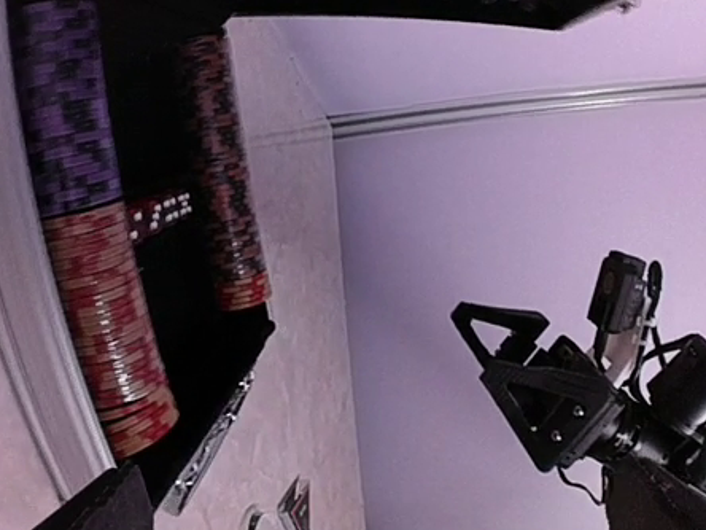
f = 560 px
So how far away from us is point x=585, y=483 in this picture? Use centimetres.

77.3 centimetres.

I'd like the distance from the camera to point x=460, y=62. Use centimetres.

73.0 centimetres.

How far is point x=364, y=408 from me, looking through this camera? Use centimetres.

85.5 centimetres.

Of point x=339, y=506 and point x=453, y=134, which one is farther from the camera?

Point x=453, y=134.

